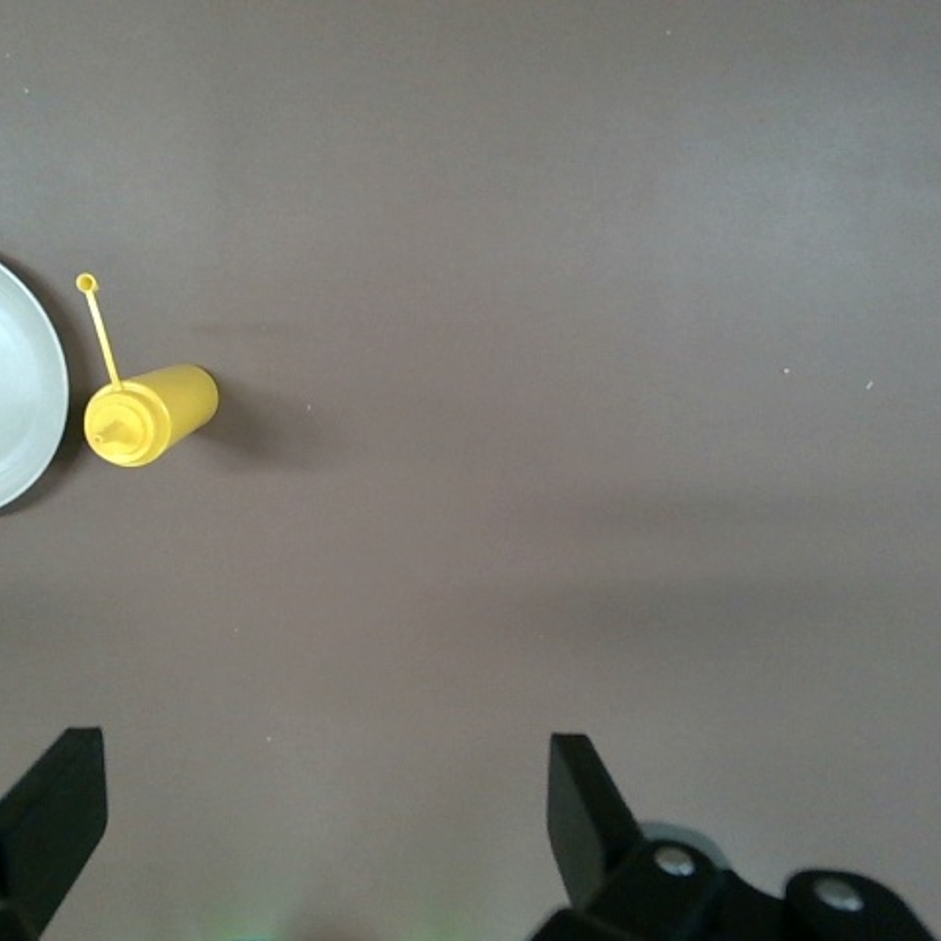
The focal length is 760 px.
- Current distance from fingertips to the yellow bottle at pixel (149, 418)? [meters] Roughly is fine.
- 0.29 m
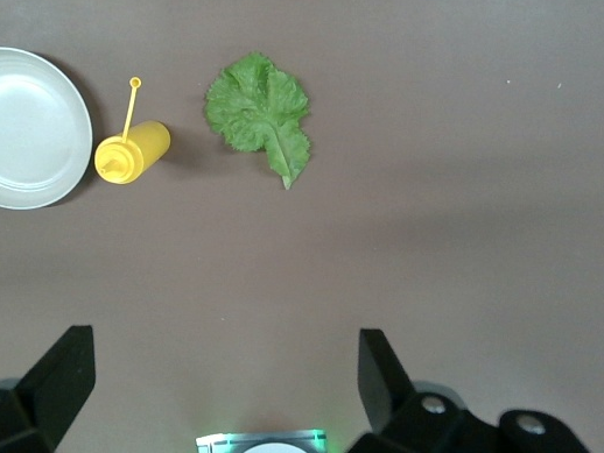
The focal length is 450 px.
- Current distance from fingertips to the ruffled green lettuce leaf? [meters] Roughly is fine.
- 0.41 m
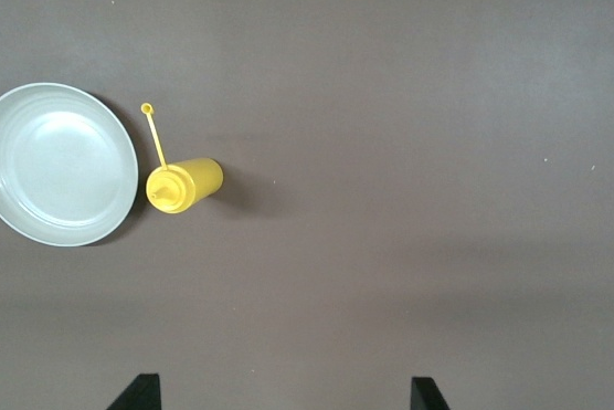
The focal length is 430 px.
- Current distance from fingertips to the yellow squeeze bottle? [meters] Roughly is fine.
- 0.29 m
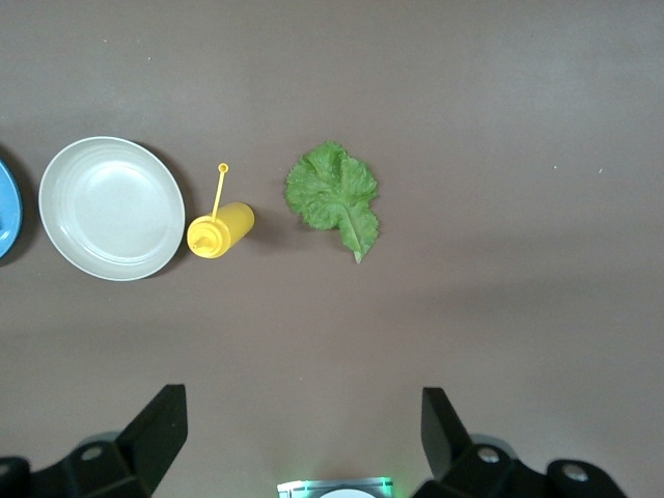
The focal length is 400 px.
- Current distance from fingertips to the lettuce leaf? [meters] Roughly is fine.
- 0.41 m
